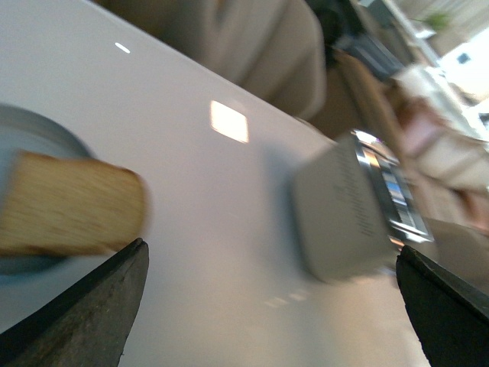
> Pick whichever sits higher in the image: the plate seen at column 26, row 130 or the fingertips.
the plate seen at column 26, row 130
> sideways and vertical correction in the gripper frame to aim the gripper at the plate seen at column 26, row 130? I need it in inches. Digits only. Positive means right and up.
[-9.8, -1.7]
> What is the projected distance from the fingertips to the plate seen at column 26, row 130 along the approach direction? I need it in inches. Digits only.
9.6
